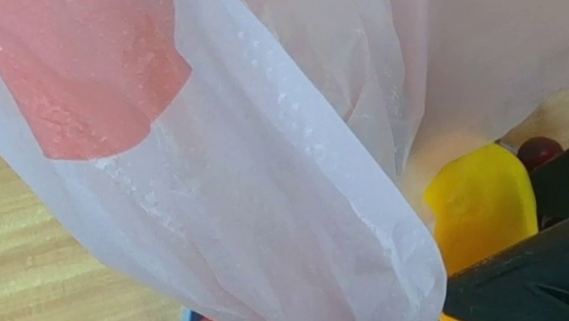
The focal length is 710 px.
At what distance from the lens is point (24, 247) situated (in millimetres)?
349

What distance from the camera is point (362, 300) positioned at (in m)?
0.104

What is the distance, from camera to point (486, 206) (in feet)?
0.774

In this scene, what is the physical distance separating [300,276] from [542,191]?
180 millimetres

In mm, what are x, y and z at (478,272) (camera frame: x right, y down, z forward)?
(58, 34, 207)

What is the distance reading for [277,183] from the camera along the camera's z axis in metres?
0.111

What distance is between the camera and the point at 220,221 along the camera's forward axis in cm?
11.7

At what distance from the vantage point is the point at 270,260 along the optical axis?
4.44 inches

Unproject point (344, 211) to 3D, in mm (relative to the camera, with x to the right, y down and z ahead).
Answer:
(9, 8, 106)

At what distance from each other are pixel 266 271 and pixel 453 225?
0.443ft

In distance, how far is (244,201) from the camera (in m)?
0.114

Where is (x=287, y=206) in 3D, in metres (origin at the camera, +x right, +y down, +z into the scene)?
(0.001, 0.007, 0.110)

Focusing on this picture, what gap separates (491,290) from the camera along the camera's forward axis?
0.204m

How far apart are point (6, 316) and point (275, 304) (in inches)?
10.71

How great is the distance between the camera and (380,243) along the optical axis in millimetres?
104
